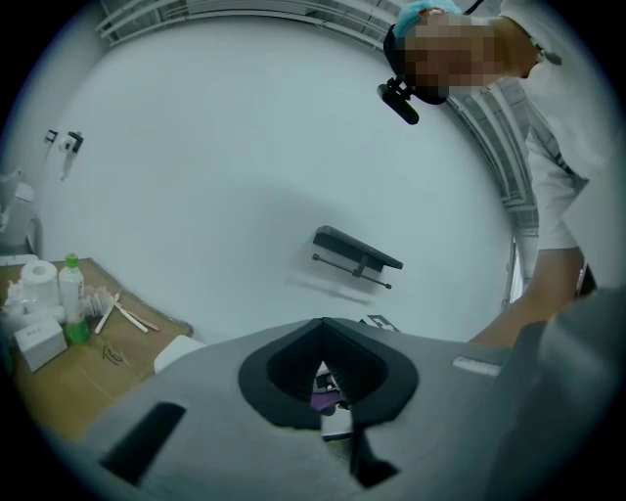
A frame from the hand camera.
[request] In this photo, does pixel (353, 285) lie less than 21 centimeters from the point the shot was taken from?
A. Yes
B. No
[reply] B
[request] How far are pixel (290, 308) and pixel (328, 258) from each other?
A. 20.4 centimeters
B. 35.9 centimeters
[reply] A
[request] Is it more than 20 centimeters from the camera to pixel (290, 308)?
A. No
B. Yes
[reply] B
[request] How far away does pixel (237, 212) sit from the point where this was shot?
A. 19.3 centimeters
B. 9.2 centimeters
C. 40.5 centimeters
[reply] C
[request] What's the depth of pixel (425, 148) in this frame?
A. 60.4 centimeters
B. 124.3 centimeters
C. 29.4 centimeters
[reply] A
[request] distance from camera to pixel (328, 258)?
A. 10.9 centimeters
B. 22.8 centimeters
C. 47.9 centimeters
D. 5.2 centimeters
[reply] C
